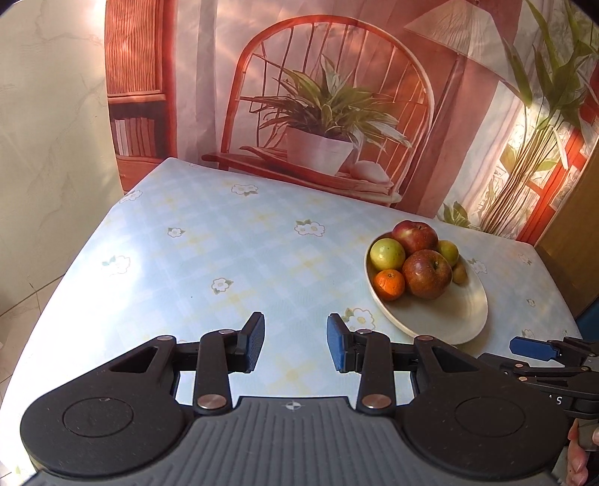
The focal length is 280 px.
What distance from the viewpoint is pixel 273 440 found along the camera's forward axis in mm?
48

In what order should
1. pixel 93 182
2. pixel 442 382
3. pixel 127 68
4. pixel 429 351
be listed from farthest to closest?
pixel 93 182 > pixel 127 68 > pixel 429 351 > pixel 442 382

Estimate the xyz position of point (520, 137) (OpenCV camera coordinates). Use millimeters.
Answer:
(520, -265, 446)

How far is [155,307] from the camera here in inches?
11.10

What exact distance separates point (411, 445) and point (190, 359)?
0.078 m

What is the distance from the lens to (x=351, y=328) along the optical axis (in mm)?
307

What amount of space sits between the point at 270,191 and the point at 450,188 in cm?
43.1

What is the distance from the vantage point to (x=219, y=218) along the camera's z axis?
1.323ft

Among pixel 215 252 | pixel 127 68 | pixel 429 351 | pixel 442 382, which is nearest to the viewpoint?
pixel 442 382

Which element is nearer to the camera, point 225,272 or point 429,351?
point 429,351

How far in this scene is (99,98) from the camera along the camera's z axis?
59.4cm

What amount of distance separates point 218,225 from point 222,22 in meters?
0.394

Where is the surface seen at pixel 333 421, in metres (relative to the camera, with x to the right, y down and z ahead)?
(0.009, 0.037, 0.054)

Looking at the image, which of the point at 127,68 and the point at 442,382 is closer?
the point at 442,382

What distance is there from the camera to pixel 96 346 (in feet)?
0.759

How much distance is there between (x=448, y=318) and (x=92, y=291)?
1.505ft

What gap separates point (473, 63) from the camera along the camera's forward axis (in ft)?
1.189

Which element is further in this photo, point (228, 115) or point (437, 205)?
point (437, 205)

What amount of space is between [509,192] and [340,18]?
56.3 cm

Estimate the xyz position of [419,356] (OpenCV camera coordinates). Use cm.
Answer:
(4.1, 3.4, 8.2)

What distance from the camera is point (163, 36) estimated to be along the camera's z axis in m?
0.391

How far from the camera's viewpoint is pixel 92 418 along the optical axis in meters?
0.044

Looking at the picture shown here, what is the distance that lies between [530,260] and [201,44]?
2.776 ft
